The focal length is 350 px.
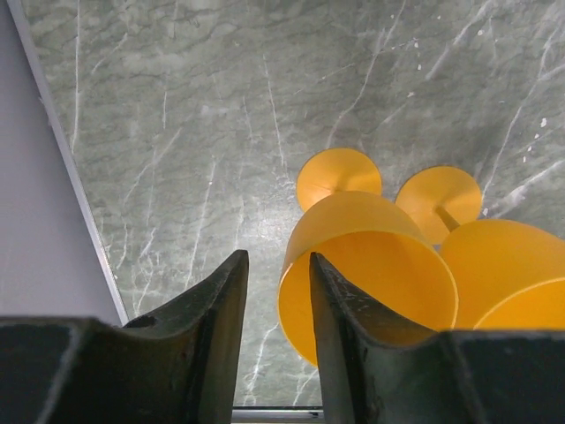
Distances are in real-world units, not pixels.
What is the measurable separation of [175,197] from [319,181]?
5.26 inches

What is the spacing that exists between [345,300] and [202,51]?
0.245 meters

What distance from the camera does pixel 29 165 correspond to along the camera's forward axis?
1.017 feet

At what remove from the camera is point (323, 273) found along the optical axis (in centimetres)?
11.8

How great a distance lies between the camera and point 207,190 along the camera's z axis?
1.038 feet

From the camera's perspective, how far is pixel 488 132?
0.277m

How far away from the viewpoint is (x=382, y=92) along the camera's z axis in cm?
27.2

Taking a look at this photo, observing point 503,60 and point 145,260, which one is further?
point 145,260

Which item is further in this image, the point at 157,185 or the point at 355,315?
the point at 157,185

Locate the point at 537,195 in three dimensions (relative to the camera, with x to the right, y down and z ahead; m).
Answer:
(0.220, -0.016, 0.295)

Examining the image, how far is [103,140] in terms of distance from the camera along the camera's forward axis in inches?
11.99

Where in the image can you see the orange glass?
(371,265)

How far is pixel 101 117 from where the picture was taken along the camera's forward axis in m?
0.296

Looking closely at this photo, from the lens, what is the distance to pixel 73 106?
294 millimetres

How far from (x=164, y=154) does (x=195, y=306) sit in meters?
0.249

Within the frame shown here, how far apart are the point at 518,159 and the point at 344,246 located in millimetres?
197

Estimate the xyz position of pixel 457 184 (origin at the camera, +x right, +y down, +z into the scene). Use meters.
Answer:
(0.151, -0.026, 0.294)

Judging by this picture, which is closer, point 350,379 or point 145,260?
point 350,379
